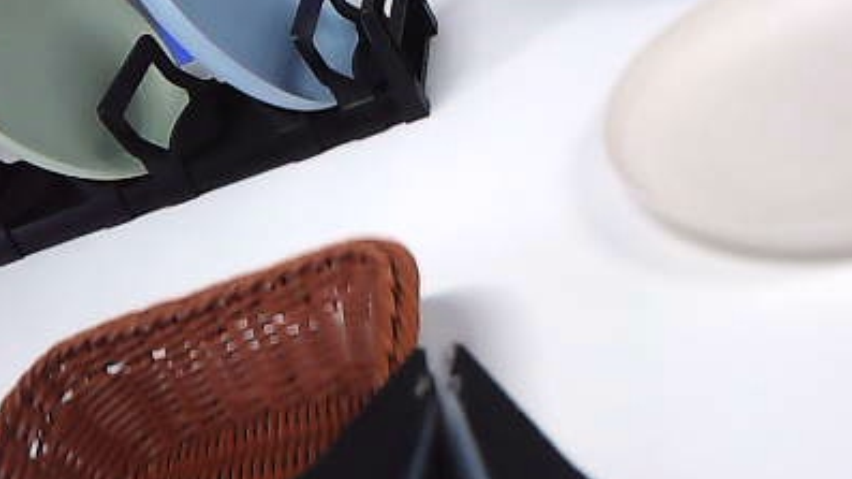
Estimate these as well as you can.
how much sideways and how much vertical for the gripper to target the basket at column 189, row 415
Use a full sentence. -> Getting the TCP in line with the basket at column 189, row 415 takes 4.4 inches to the left and 7.2 inches down.
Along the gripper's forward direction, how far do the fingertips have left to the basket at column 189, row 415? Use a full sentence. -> Ignoring sideways offset, the basket at column 189, row 415 is ahead of the fingertips along the gripper's axis by 10.1 inches.
